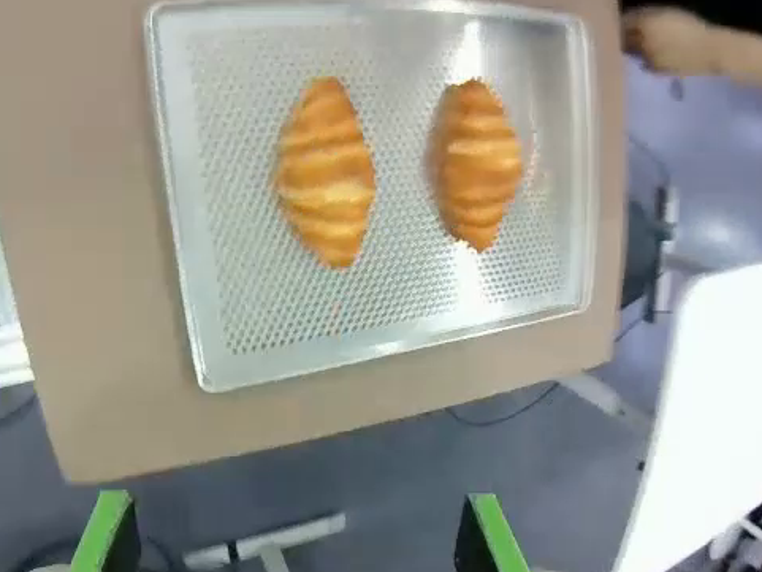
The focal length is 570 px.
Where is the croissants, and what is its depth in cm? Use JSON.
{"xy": [325, 168], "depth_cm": 39.2}
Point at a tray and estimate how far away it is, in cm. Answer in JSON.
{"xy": [219, 189], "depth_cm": 41.9}
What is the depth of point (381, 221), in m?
0.466
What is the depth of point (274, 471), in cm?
161.9
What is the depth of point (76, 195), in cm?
39.1
